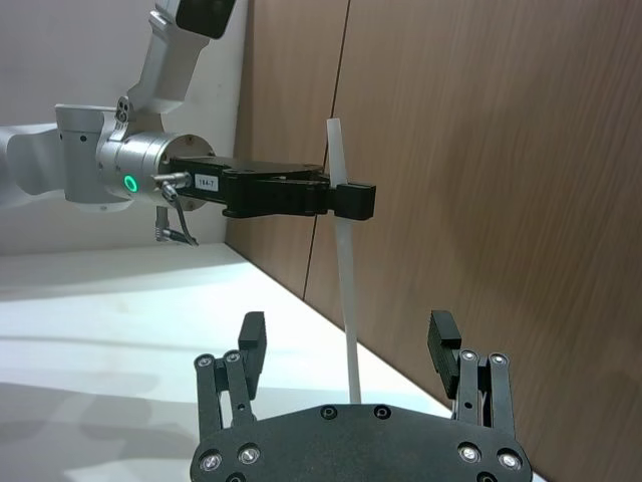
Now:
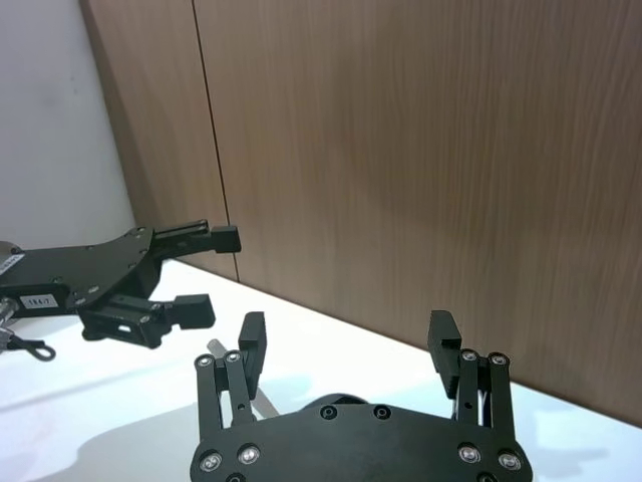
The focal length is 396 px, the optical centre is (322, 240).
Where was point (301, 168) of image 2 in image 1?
[397, 211]
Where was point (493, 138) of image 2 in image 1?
[601, 231]
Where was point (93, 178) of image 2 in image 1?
hidden
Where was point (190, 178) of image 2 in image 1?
hidden
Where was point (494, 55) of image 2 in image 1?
[623, 152]
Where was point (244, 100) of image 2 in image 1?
[362, 138]
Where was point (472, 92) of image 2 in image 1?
[591, 182]
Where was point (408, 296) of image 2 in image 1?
hidden
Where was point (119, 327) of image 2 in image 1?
moved
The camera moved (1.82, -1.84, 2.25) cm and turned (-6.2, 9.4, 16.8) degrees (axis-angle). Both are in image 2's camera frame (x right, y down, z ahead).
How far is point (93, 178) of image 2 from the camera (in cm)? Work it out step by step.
Match in image 1: hidden, so can't triangulate
Depth ~ 81.6 cm
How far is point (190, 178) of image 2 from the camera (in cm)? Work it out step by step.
Match in image 1: hidden, so can't triangulate
Depth ~ 72.3 cm
